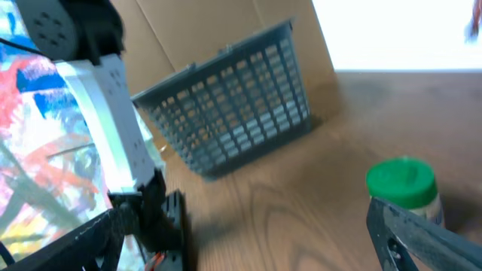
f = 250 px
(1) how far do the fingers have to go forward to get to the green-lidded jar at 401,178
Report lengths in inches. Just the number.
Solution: 5.9
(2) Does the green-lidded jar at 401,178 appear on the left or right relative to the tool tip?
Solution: right
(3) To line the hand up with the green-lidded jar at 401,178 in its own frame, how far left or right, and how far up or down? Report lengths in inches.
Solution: right 6.9 and down 3.2
